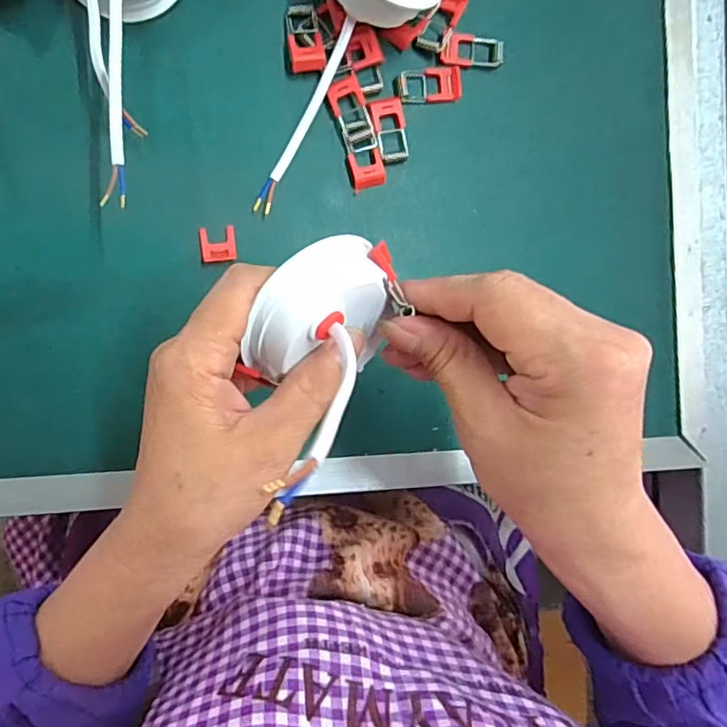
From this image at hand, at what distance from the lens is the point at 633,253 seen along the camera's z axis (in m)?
0.37

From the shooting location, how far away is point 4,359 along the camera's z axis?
0.918 feet

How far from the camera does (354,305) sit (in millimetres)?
219

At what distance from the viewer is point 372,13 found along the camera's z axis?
0.30 metres

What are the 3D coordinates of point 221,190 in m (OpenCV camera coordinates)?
(-0.079, -0.095, 0.302)

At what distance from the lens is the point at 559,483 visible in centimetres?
20.2

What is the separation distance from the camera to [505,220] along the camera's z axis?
349mm

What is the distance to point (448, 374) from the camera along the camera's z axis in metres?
0.23

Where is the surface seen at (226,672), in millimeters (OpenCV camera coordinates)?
(-59, 129, 232)

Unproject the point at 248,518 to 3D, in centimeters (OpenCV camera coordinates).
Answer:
(-4.4, 5.8, 21.0)

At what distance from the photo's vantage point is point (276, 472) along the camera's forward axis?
20.9 cm

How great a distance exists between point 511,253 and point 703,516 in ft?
0.70

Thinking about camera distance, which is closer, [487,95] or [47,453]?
[47,453]

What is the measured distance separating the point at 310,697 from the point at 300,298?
155 millimetres

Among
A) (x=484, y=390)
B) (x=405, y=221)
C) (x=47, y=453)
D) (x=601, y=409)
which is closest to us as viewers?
(x=601, y=409)

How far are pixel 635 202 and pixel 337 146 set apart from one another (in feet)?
0.61

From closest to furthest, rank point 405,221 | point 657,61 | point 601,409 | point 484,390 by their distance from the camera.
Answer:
point 601,409 < point 484,390 < point 405,221 < point 657,61

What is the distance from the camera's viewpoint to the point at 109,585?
21.0 cm

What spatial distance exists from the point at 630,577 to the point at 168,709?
18.8 centimetres

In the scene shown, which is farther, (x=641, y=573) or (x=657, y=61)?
(x=657, y=61)

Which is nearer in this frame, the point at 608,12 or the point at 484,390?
the point at 484,390

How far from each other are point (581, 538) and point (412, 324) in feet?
0.32

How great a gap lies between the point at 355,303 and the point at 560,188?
19.9 centimetres
